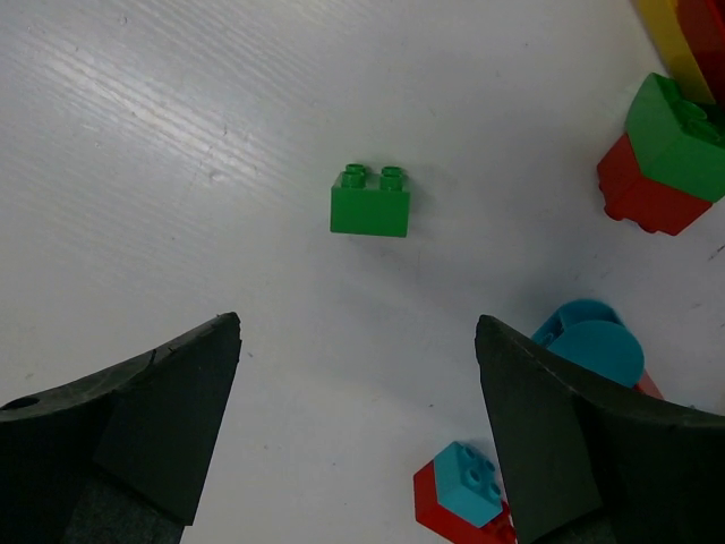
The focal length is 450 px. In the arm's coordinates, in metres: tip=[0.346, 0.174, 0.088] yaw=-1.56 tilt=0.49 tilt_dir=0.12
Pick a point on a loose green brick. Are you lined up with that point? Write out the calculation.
Loose green brick: pixel (370, 204)
Spot straight below the gripper: (371, 249)
Offset right in the picture ≈ 0.002 m
Offset up in the picture ≈ 0.031 m
Picture right, in the arm's axes = (cos(yaw), sin(yaw)) = (cos(-1.56), sin(-1.56)) = (0.011, -1.000)
Picture up, in the arm's axes = (-sin(yaw), cos(yaw)) = (1.000, 0.011)
Move = offset right × picture right + offset up × picture up = 0.002 × (0.011, -1.000) + 0.031 × (1.000, 0.011) = (0.031, -0.002) m
Goal = tip + move = (0.346, 0.174) + (0.031, -0.002) = (0.377, 0.172) m
Length of the move = √(0.031² + (-0.002)²) = 0.031 m
Lined up (within 0.02 m)? 0.031 ≥ 0.02, so no
